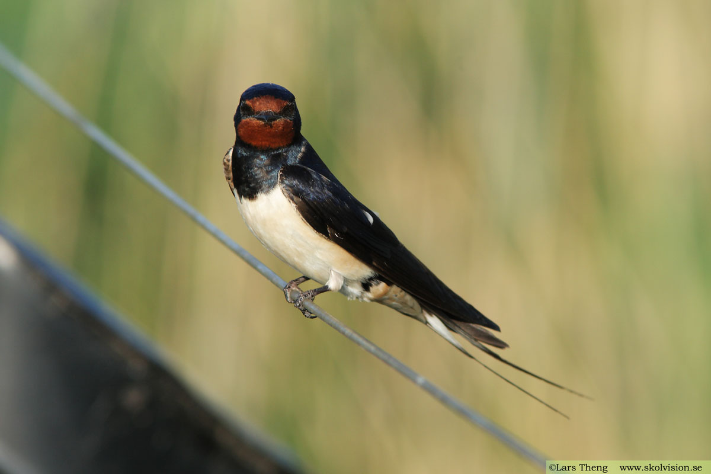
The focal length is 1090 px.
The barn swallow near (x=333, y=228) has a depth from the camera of 417 mm.
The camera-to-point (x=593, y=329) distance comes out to 582 mm.
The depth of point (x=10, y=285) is 412 mm.
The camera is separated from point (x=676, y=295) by 573 mm.
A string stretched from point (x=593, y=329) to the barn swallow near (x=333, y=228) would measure 219 mm.
